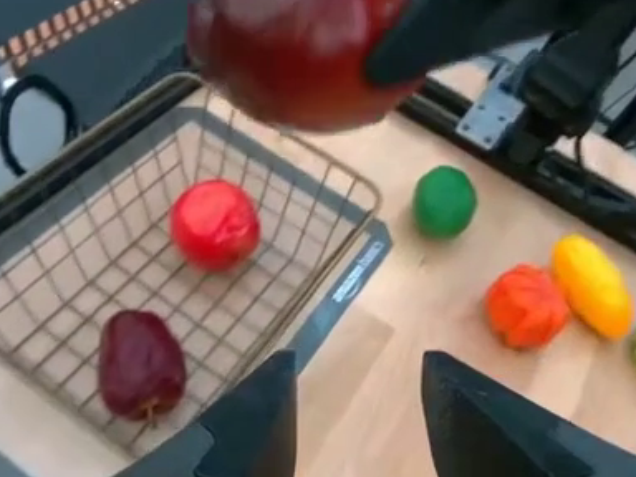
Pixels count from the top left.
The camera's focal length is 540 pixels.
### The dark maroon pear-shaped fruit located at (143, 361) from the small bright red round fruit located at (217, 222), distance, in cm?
13.8 centimeters

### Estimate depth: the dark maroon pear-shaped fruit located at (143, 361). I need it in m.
0.391 meters

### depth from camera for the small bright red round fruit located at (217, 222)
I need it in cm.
46.5 centimeters

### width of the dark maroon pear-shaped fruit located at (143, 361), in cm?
6.2 centimeters

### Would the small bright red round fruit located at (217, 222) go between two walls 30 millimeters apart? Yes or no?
no

